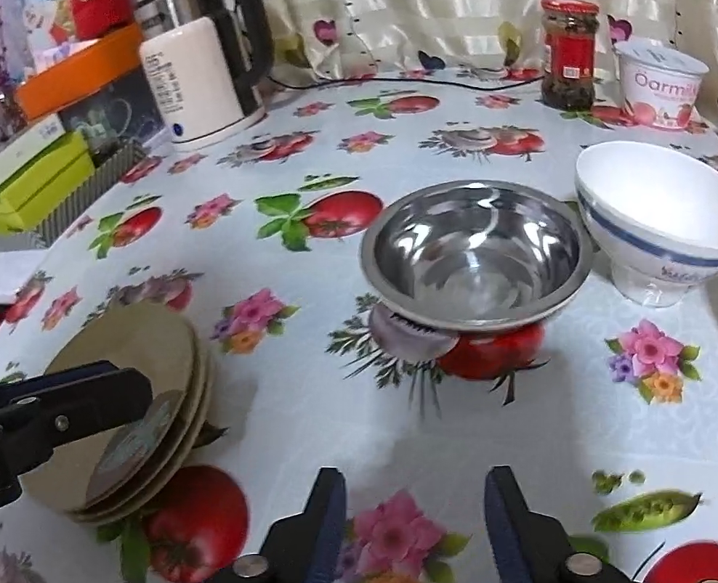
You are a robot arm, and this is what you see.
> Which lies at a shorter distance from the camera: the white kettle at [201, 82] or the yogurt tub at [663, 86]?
The yogurt tub.
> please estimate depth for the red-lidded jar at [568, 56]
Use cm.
40.9 cm.
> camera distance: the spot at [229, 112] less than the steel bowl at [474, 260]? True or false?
False.
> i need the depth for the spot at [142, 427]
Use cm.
20.9 cm.
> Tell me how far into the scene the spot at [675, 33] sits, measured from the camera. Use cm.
43.0 cm.
